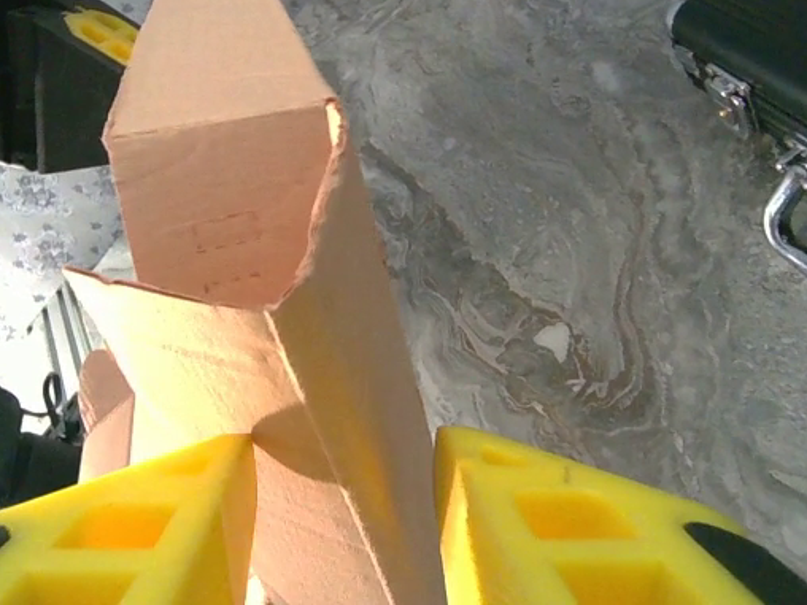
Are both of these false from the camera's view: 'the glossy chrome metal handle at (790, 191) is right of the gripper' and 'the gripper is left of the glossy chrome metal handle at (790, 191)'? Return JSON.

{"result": "no"}

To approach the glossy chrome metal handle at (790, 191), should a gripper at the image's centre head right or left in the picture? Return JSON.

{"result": "right"}

